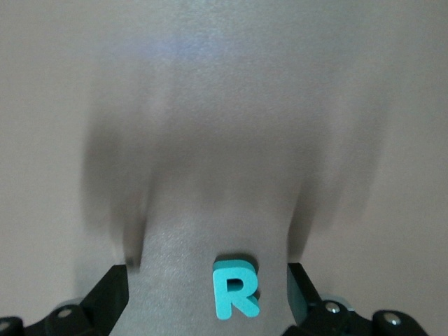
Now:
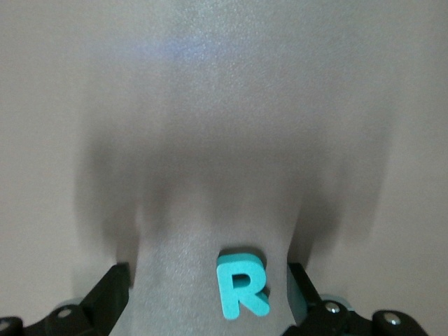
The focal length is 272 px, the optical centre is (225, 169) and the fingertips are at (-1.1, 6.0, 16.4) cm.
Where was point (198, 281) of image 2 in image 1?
[194, 283]
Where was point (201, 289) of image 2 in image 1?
[196, 291]
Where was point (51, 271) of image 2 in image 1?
[53, 269]
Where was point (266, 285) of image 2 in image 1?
[257, 289]
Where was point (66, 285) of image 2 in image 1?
[67, 283]
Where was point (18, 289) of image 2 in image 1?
[20, 286]
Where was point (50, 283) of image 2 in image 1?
[51, 281]
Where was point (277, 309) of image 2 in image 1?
[266, 310]
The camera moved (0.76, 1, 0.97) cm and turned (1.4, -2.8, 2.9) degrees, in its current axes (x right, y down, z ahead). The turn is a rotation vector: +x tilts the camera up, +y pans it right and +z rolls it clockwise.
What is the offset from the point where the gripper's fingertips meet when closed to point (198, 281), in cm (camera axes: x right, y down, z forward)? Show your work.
Match in image 1: (194, 283)
Lens distortion: small
Without the rotation = (194, 283) rotated by (-1.4, 2.8, -2.9) degrees = (213, 292)
Parallax in x = 213 − 198 = 15 px
Pixels from centre = 213 − 225 = -12 px
Depth = (focal length × move right − pixels from centre × move ahead) ÷ parallax = (272 × 0.76 − (-12) × 0.97) ÷ 15 = (206.72 − (-11.64)) ÷ 15 = 218.36 ÷ 15 = 14.6 cm
Right of the camera = (x − centre x) × depth ÷ focal length = (198 − 225) × 14.6 ÷ 272 = -1.4 cm
Down from the camera = (y − centre y) × depth ÷ focal length = (281 − 169) × 14.6 ÷ 272 = 6.0 cm
Offset = (right, down, depth) − fingertips = (-1.4, 6.0, 14.6) − (-1.1, 6.0, 16.4) = (-0.3, 0.0, -1.8) cm
Between the fingers? yes
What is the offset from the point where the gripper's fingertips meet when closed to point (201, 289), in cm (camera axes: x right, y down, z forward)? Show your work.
Match in image 1: (196, 291)
Lens distortion: small
Without the rotation = (196, 291) rotated by (-1.4, 2.8, -2.9) degrees = (216, 300)
Parallax in x = 216 − 201 = 15 px
Pixels from centre = 216 − 225 = -9 px
Depth = (focal length × move right − pixels from centre × move ahead) ÷ parallax = (272 × 0.76 − (-9) × 0.97) ÷ 15 = (206.72 − (-8.73)) ÷ 15 = 215.45 ÷ 15 = 14.4 cm
Right of the camera = (x − centre x) × depth ÷ focal length = (201 − 225) × 14.4 ÷ 272 = -1.3 cm
Down from the camera = (y − centre y) × depth ÷ focal length = (289 − 169) × 14.4 ÷ 272 = 6.4 cm
Offset = (right, down, depth) − fingertips = (-1.3, 6.4, 14.4) − (-1.1, 6.0, 16.4) = (-0.2, 0.4, -2.0) cm
Between the fingers? yes
